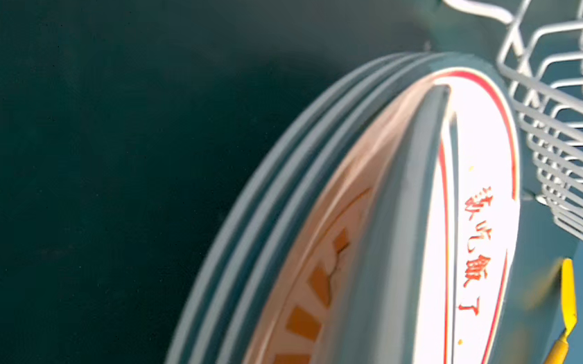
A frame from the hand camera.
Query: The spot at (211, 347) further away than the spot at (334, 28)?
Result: no
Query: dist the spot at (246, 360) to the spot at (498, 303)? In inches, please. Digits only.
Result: 7.2
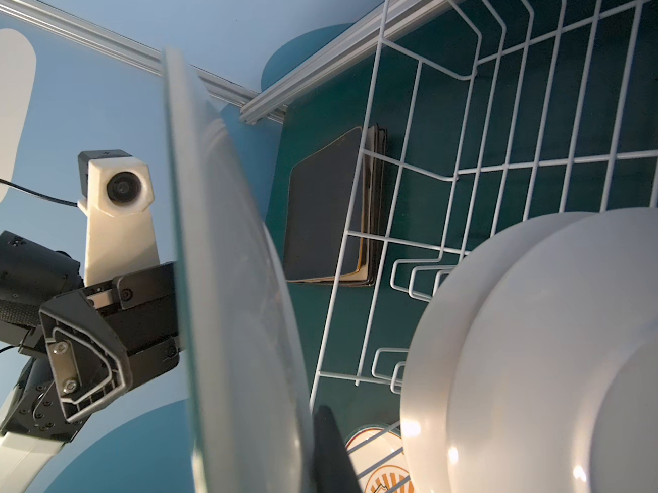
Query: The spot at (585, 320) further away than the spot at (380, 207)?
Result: no
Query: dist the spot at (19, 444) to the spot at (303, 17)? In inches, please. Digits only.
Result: 23.7
